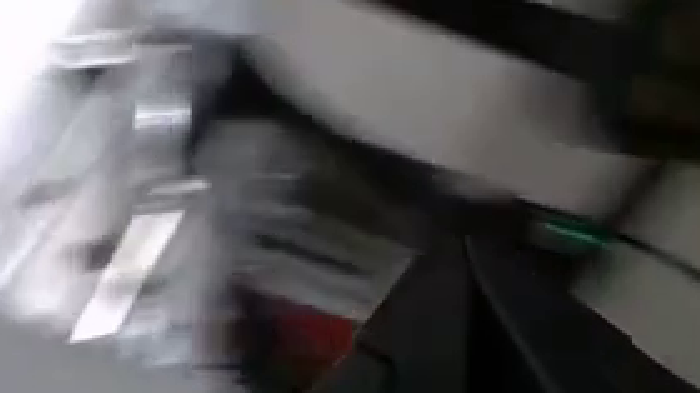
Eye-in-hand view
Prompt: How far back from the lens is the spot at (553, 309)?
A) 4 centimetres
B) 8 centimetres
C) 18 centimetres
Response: B)

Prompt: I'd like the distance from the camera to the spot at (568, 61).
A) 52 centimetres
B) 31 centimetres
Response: A)

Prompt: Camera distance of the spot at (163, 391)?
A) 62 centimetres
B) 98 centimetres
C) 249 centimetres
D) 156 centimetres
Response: C)

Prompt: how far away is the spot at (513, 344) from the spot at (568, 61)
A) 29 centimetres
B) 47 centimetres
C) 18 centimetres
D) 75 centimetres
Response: B)

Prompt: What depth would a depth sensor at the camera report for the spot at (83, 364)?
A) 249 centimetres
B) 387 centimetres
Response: A)

